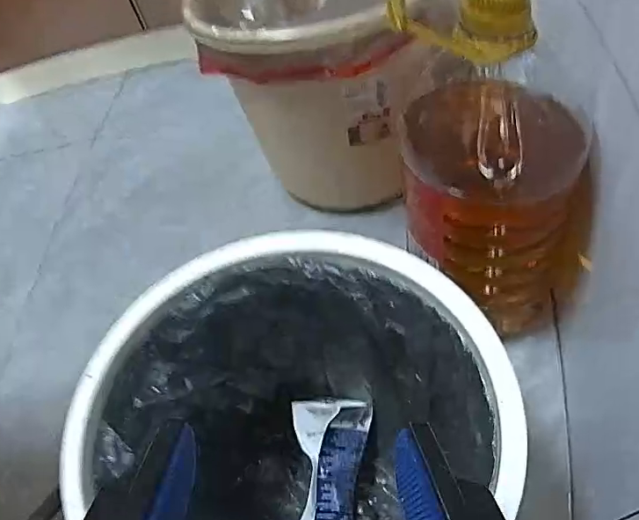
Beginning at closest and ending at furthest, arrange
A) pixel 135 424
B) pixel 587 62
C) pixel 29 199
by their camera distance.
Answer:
pixel 135 424 → pixel 587 62 → pixel 29 199

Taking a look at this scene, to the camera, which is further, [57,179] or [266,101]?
[57,179]

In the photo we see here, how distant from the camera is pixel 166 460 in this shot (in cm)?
9.4

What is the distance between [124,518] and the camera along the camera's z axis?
76 millimetres

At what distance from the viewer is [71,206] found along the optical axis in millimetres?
795

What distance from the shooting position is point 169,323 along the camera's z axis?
325mm

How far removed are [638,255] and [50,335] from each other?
0.674 metres

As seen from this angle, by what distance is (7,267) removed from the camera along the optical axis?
750mm

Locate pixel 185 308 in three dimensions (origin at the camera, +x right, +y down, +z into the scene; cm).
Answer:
(-8.3, 2.9, 32.6)

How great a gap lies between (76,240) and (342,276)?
566 mm

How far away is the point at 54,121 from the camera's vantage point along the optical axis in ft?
3.112

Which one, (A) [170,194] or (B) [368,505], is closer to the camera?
(B) [368,505]

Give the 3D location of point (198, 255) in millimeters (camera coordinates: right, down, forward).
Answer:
(-156, -6, 687)

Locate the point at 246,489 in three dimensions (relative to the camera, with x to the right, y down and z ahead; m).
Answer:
(-0.057, 0.183, 0.404)

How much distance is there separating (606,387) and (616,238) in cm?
11.5

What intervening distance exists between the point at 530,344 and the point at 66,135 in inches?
33.30

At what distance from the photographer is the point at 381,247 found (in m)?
0.307

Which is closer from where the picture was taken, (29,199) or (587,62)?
(587,62)

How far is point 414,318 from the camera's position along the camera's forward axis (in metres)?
0.310

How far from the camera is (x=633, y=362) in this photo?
1.050ft

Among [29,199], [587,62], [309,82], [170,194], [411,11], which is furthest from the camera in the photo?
[29,199]

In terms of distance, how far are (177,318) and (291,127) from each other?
0.294m

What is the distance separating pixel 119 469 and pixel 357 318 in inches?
6.85
